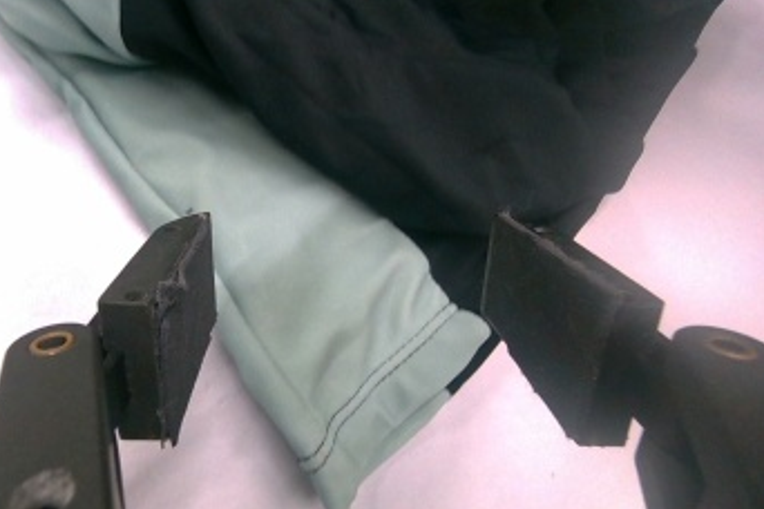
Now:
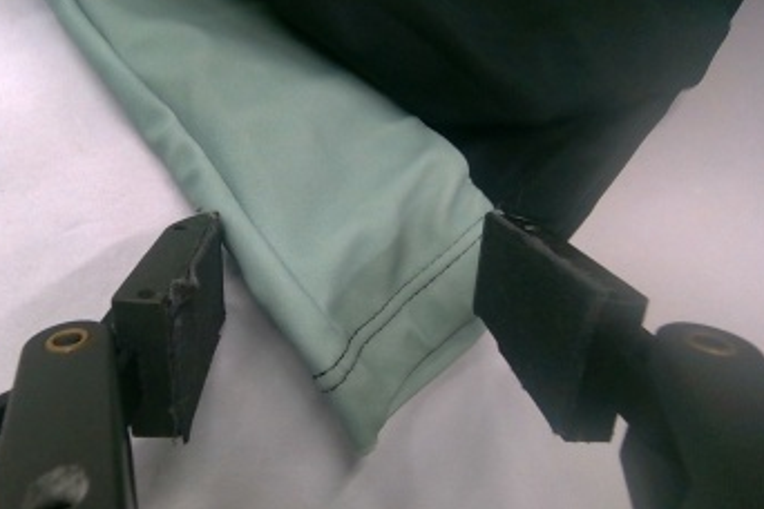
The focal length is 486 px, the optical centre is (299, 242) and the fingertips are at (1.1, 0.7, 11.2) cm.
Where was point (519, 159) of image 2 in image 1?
[471, 259]
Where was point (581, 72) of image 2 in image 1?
[523, 187]
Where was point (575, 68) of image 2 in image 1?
[517, 184]
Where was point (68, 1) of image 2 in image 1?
[87, 112]
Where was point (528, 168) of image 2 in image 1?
[475, 268]
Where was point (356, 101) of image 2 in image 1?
[338, 208]
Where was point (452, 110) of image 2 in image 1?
[417, 220]
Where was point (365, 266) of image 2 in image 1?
[341, 358]
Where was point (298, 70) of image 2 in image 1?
[289, 179]
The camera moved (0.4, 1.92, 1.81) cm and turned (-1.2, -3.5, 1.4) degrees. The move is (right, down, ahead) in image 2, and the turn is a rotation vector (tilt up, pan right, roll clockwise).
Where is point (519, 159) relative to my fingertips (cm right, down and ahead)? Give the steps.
Match in image 1: (471, 259)
Lens distortion: small
With the camera's turn undone = (471, 259) rotated by (1.2, 3.5, -1.4) degrees = (505, 244)
Shift in y = 244 − 159 = 85 px
Pixels from centre = 244 − 242 = 2 px
Depth = (focal length × move down − pixels from centre × move ahead) / shift = (486 × 1.92 − 2 × 1.81) / 85 = (933.12 − 3.62) / 85 = 929.5 / 85 = 10.9 cm
Right of the camera = (x − centre x) × depth / focal length = (519 − 299) × 10.9 / 486 = 4.9 cm
Down from the camera = (y − centre y) × depth / focal length = (159 − 242) × 10.9 / 486 = -1.9 cm
From the fingertips = (right, down, depth) − fingertips = (4.9, -1.9, 10.9) − (1.1, 0.7, 11.2) = (3.8, -2.6, -0.3) cm
Would the fingertips close on that exact spot? no
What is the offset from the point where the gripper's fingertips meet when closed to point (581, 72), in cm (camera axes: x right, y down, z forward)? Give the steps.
Match in image 1: (523, 187)
Lens distortion: small
With the camera's turn undone = (523, 187) rotated by (1.2, 3.5, -1.4) degrees = (559, 169)
Shift in y = 169 − 72 = 97 px
Pixels from centre = 169 − 242 = -73 px
Depth = (focal length × move down − pixels from centre × move ahead) / shift = (486 × 1.92 − (-73) × 1.81) / 97 = (933.12 − (-132.13)) / 97 = 1065.25 / 97 = 11.0 cm
Right of the camera = (x − centre x) × depth / focal length = (581 − 299) × 11.0 / 486 = 6.4 cm
Down from the camera = (y − centre y) × depth / focal length = (72 − 242) × 11.0 / 486 = -3.8 cm
From the fingertips = (right, down, depth) − fingertips = (6.4, -3.8, 11.0) − (1.1, 0.7, 11.2) = (5.3, -4.5, -0.2) cm
Would the fingertips close on that exact spot? no
